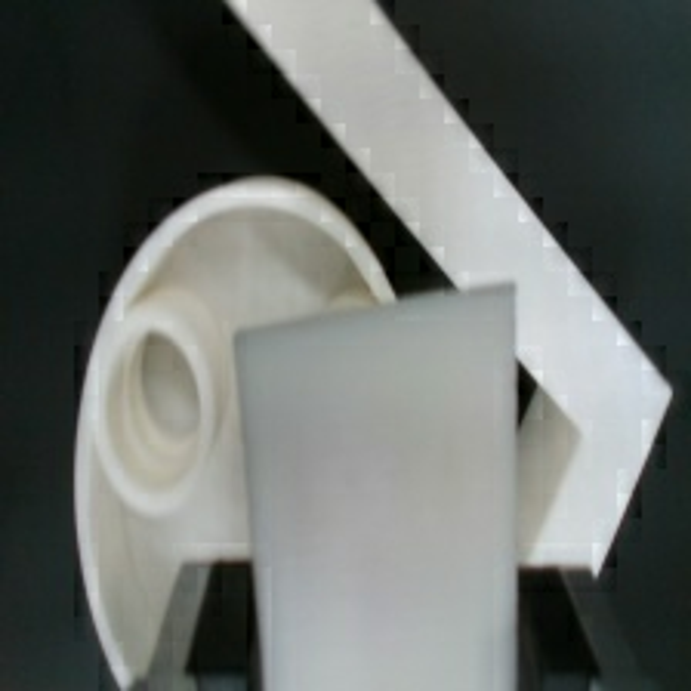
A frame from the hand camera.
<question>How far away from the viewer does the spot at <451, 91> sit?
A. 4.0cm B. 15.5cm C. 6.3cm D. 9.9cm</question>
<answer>B</answer>
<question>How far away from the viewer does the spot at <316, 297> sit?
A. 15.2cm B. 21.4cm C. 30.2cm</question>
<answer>A</answer>
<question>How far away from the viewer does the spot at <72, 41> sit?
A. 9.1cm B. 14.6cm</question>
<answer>B</answer>
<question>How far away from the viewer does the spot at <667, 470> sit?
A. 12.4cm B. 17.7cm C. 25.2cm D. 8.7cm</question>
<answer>B</answer>
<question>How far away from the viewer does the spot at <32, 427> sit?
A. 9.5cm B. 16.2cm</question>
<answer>B</answer>
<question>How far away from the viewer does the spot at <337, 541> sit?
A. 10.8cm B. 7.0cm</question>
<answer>A</answer>
